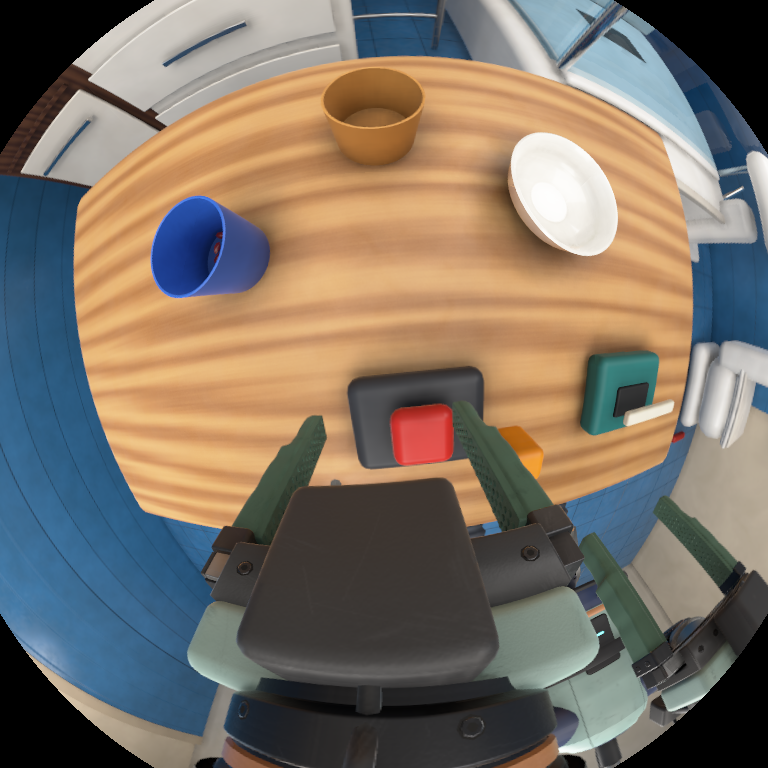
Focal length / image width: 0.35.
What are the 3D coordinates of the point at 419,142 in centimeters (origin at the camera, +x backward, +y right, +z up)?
(-17.6, 3.3, 22.2)

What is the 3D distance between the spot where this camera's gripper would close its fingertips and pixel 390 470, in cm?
12.5

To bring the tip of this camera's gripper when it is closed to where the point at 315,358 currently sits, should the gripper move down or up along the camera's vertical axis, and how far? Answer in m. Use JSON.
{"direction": "up", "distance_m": 0.046}

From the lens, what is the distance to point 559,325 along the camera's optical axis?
0.225 metres

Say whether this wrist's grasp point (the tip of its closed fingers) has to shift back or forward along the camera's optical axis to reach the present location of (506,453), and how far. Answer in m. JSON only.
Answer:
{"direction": "back", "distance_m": 0.066}

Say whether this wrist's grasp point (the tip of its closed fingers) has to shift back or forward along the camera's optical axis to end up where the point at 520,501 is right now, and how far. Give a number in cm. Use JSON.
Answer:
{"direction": "back", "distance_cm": 9.2}

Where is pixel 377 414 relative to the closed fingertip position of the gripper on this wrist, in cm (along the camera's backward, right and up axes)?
(-5.6, -0.8, -0.2)

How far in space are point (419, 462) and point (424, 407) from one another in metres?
0.045

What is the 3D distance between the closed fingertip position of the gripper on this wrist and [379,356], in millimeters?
85

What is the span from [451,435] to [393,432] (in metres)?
0.045

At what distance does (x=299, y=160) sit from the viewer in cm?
18.1

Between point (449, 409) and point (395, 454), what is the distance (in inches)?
2.19

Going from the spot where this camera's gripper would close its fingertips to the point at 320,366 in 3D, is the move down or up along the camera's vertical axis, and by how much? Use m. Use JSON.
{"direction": "up", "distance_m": 0.039}

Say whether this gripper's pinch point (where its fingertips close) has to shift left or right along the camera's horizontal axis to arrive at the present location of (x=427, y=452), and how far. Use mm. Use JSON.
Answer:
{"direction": "right", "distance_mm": 31}

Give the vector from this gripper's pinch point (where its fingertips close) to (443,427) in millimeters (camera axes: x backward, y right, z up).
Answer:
(-31, 42, -10)

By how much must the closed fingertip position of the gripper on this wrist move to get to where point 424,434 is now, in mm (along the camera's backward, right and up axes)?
(-32, 28, -15)

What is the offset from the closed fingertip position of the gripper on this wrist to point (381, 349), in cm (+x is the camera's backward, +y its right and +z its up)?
(-6.8, -0.5, 5.3)

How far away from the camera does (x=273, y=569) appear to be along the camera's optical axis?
0.029 meters

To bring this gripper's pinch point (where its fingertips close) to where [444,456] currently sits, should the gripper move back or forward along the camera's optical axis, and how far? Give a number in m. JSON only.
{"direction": "forward", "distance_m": 0.038}

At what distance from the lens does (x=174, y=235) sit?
0.474ft
